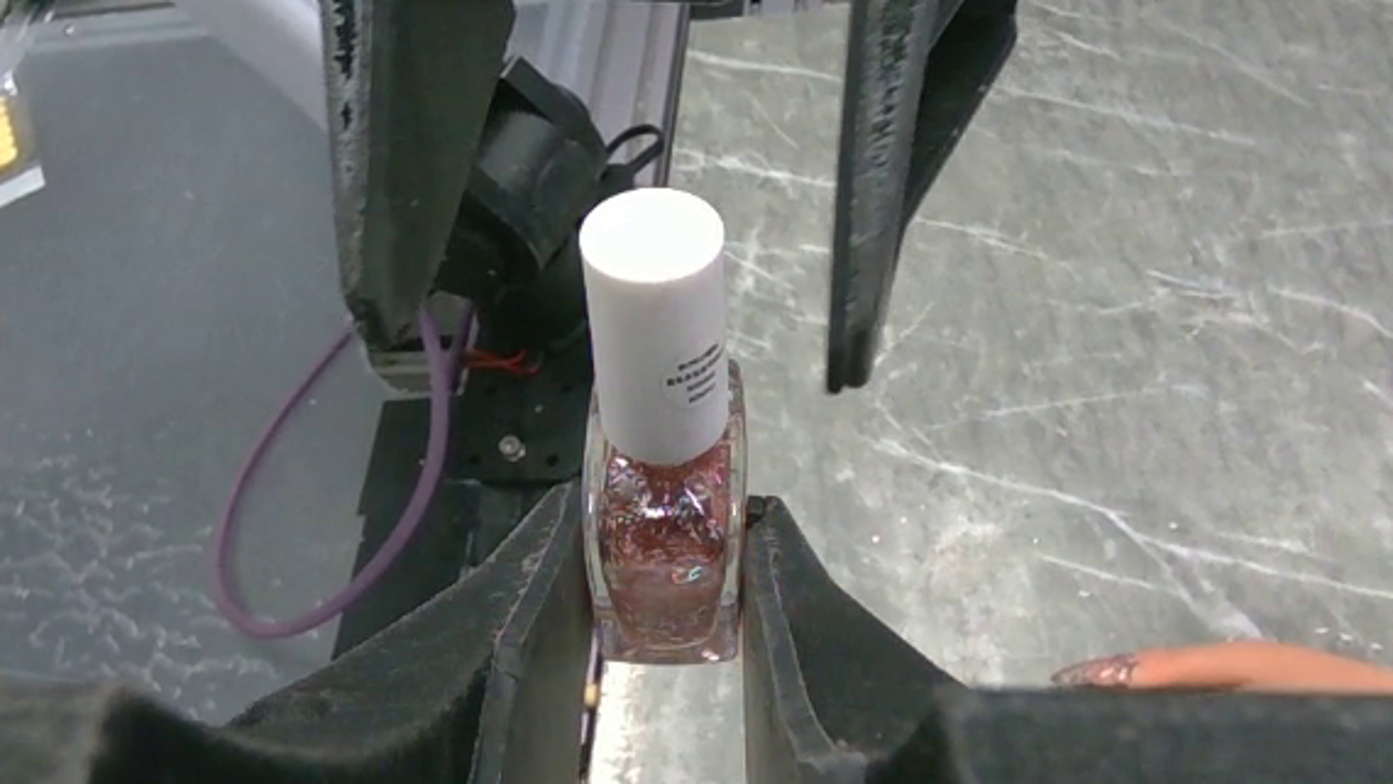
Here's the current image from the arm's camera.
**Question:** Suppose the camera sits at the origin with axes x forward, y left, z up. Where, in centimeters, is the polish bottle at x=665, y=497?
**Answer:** (12.9, 0.5, -1.4)

